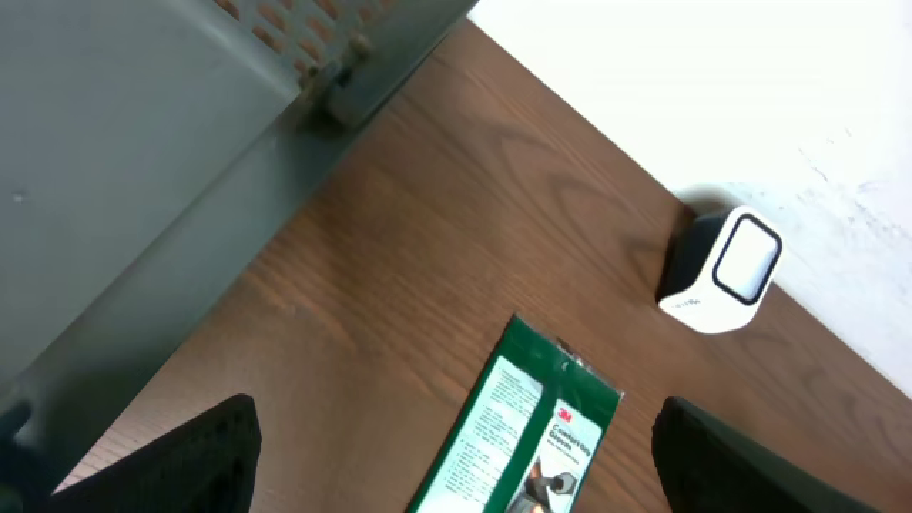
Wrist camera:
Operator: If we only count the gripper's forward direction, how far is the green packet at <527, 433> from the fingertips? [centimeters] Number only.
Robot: 22.6
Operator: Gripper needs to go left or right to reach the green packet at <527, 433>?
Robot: right
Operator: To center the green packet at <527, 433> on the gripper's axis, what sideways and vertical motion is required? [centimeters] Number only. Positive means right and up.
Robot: (6.1, -24.5)
